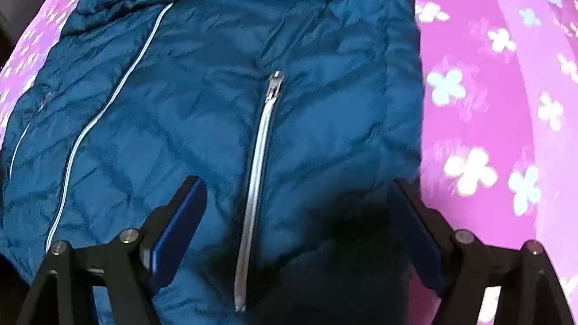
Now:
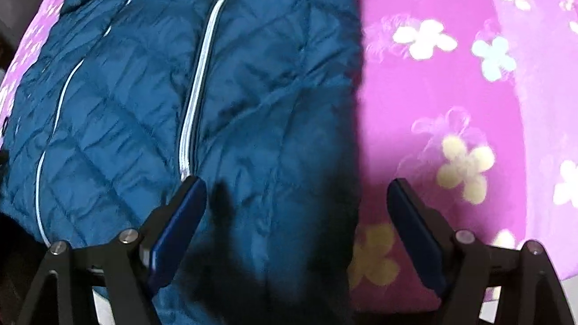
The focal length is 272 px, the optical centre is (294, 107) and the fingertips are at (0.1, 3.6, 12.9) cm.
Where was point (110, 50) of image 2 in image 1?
[130, 133]
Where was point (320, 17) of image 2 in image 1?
[387, 159]
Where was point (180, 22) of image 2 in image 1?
[220, 124]
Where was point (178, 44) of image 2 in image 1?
[220, 157]
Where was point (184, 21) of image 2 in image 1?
[225, 124]
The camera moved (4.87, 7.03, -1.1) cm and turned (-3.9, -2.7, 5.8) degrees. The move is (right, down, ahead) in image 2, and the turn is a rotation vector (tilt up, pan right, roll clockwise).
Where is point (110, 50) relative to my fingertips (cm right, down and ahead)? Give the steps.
Match in image 1: (130, 133)
Lens distortion: too large to triangulate
Estimated depth ≈ 20.0 cm
Right of the camera ≈ -16.5 cm
Down from the camera ≈ -5.1 cm
Offset = (right, down, depth) - fingertips = (-16.5, -5.1, 20.0) - (0.1, 3.6, 12.9) = (-16.6, -8.7, 7.1) cm
Between the fingers? no
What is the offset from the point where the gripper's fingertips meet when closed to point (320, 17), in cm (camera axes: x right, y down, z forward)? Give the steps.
Match in image 1: (387, 159)
Lens distortion: small
Corrected for the turn = (387, 159) rotated by (3.9, 2.7, -5.8) degrees = (404, 130)
Disparity in y = 130 - 17 = 113 px
Pixels from centre = 130 - 107 = 23 px
Depth = (focal length * move down - pixels from centre * move ahead) / disparity = (272 * 7.03 - 23 * (-1.1)) / 113 = (1912.16 - (-25.3)) / 113 = 1937.46 / 113 = 17.1 cm
Right of the camera ≈ 1.7 cm
Down from the camera ≈ -6.0 cm
Offset = (right, down, depth) - fingertips = (1.7, -6.0, 17.1) - (0.1, 3.6, 12.9) = (1.6, -9.6, 4.2) cm
Between the fingers? no
